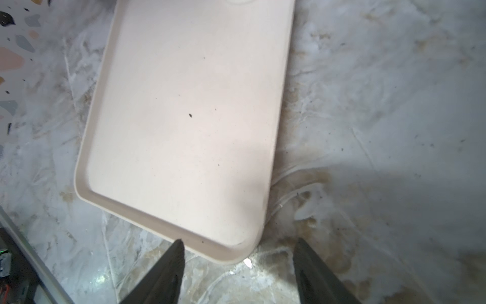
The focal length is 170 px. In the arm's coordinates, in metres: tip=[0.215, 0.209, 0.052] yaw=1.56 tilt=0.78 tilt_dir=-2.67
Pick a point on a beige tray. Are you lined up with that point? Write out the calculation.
Beige tray: pixel (176, 158)
Where the gripper would land if lowered vertically: (262, 233)
Error right in the image ≈ -0.092 m
Error up in the image ≈ 0.059 m
Image right, in the arm's axes = (cos(yaw), sin(yaw)) = (cos(1.56), sin(1.56)) = (0.011, 1.000)
Image up, in the arm's axes = (-sin(yaw), cos(yaw)) = (-1.000, 0.011)
Move = error right × image right + error up × image up = -0.092 × (0.011, 1.000) + 0.059 × (-1.000, 0.011) = (-0.060, -0.091) m
Target = tip + move = (0.215, 0.209) + (-0.060, -0.091) = (0.155, 0.118) m
Distance to move = √((-0.060)² + (-0.091)²) = 0.109 m
Lined up (within 0.02 m)? 0.109 ≥ 0.02, so no
